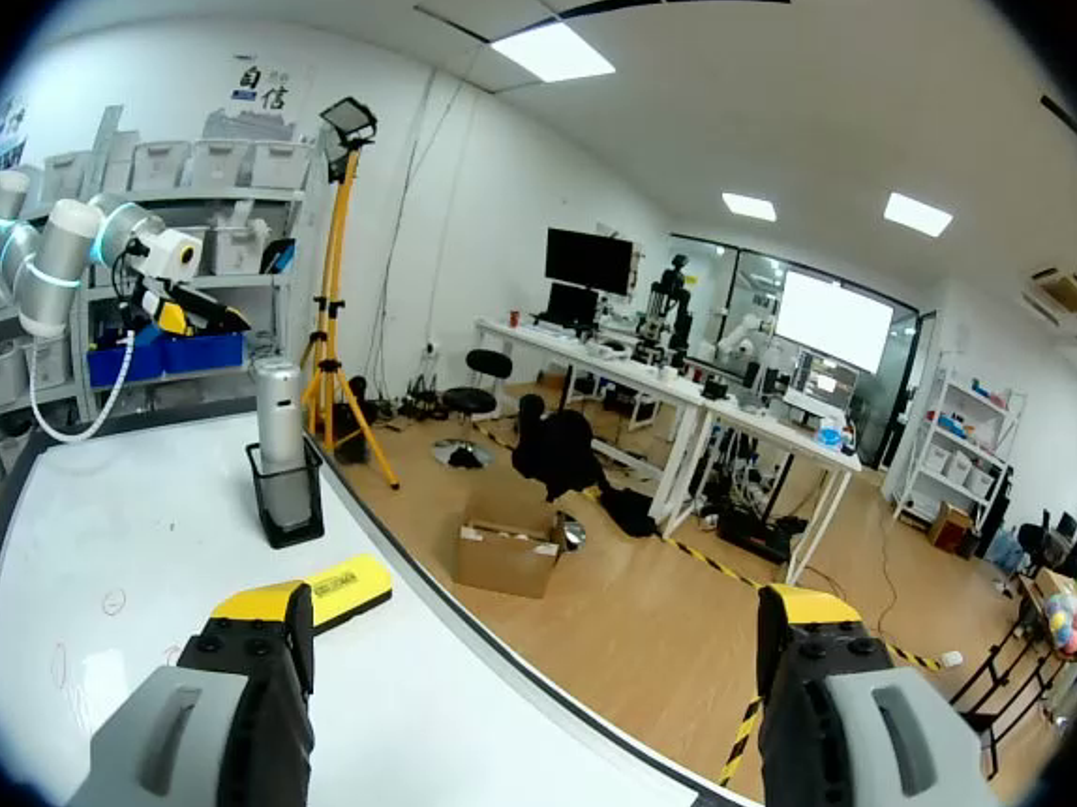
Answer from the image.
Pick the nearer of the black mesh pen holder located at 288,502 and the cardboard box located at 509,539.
The black mesh pen holder
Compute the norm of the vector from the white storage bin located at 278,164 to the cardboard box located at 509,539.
1.903 metres
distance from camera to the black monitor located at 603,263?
2.307 metres
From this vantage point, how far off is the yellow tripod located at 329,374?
1.717 metres
